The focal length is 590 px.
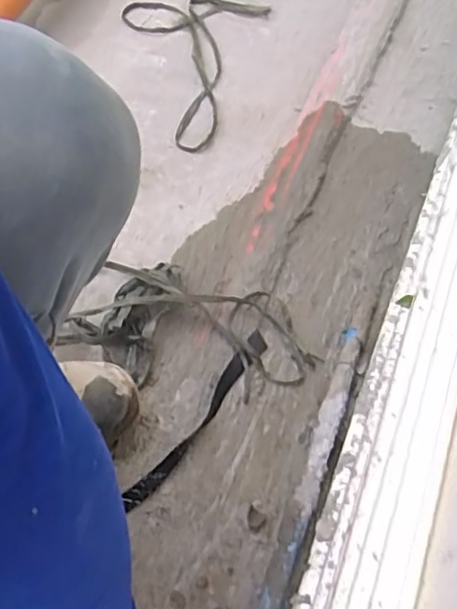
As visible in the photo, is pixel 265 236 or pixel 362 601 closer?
pixel 362 601

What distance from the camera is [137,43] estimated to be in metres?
1.063

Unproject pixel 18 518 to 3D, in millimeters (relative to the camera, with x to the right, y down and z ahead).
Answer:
(-97, 98, 262)

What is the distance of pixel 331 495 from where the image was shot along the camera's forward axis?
64.0 cm

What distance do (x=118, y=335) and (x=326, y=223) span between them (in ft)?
1.143

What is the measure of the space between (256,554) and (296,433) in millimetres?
145

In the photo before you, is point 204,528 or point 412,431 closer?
point 412,431

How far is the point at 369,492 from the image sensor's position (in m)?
0.509

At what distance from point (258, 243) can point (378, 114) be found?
1.149 feet

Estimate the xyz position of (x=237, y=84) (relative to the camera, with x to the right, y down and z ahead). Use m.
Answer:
(0.009, -0.389, 1.049)

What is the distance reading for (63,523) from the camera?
0.905 ft

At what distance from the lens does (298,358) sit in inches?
30.81

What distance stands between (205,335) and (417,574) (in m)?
0.416

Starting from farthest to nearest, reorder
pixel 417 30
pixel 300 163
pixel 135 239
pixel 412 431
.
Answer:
pixel 417 30 > pixel 300 163 > pixel 135 239 > pixel 412 431

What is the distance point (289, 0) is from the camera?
111.5cm

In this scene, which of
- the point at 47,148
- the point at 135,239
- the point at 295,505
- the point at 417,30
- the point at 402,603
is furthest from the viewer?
the point at 417,30

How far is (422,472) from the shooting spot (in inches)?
17.77

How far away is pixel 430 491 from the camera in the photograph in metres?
0.437

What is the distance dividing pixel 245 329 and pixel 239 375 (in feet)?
0.214

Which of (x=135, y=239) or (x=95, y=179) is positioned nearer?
(x=95, y=179)

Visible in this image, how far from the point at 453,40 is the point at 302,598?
0.975 m

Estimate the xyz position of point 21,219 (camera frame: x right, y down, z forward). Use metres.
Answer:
(-0.108, -0.044, 0.293)

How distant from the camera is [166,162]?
3.045 feet
